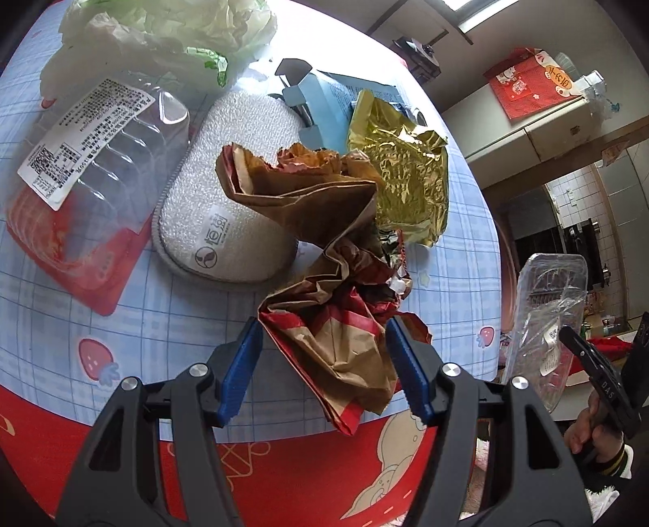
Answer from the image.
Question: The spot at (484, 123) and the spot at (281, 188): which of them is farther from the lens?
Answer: the spot at (484, 123)

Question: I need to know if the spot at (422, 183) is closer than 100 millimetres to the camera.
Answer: no

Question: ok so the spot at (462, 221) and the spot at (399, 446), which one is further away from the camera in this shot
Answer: the spot at (462, 221)

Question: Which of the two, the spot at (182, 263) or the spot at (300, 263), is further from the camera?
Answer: the spot at (300, 263)

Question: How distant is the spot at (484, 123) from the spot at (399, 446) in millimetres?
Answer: approximately 1664 millimetres

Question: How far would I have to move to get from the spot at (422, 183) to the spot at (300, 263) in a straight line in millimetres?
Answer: approximately 118 millimetres

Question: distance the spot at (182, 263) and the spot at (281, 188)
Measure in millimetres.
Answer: approximately 66 millimetres

